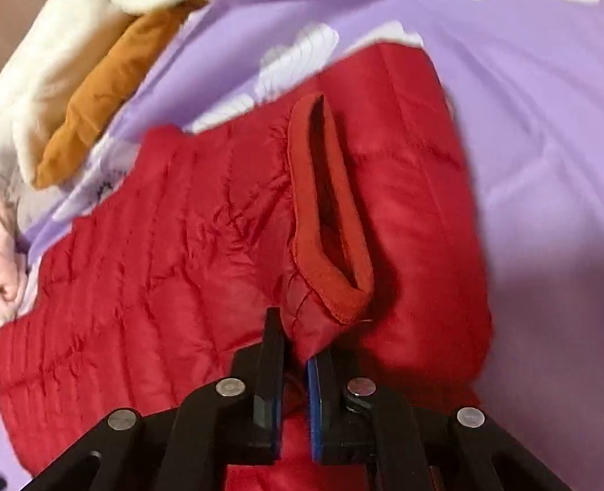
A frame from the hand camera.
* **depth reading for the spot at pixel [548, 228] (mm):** 119
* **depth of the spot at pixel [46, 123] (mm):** 353
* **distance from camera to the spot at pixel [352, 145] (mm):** 135
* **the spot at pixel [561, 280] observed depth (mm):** 109
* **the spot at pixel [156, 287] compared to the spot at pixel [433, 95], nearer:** spot at pixel [433, 95]
